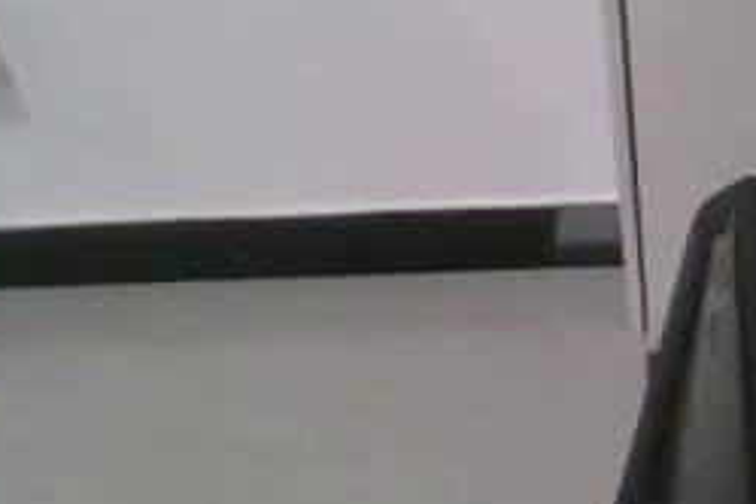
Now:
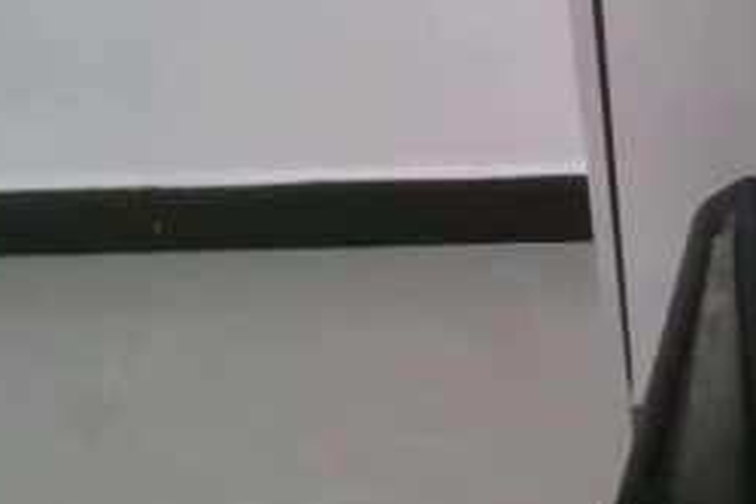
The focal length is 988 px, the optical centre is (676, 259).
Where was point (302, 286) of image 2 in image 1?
[365, 301]
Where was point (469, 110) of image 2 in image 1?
[511, 145]
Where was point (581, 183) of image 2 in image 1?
[613, 210]
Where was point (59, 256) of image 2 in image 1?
[156, 281]
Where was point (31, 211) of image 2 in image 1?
[140, 238]
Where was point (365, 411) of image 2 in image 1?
[421, 395]
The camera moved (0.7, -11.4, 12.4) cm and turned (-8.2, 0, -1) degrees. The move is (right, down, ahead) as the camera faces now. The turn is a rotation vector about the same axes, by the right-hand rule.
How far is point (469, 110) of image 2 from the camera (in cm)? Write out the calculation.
Match in image 1: (511, 145)
Lens distortion: small
Without the rotation = (511, 145) rotated by (8.2, 0, 1) degrees = (510, -5)
Parallax in y = -5 - 110 = -115 px
Pixels from centre = -5 - 259 = -264 px
Depth = (focal length * move down - pixels from centre * move ahead) / parallax = (988 * (-11.4) - (-264) * 12.4) / (-115) = (-11263.2 - (-3273.6)) / (-115) = -7989.6 / (-115) = 69.5 cm
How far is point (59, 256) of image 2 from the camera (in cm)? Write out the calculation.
Match in image 1: (156, 281)
Lens distortion: small
Without the rotation = (156, 281) rotated by (8.2, 0, 1) degrees = (153, 130)
Parallax in y = 130 - 256 = -126 px
Pixels from centre = 130 - 259 = -129 px
Depth = (focal length * move down - pixels from centre * move ahead) / parallax = (988 * (-11.4) - (-129) * 12.4) / (-126) = (-11263.2 - (-1599.6)) / (-126) = -9663.6 / (-126) = 76.7 cm
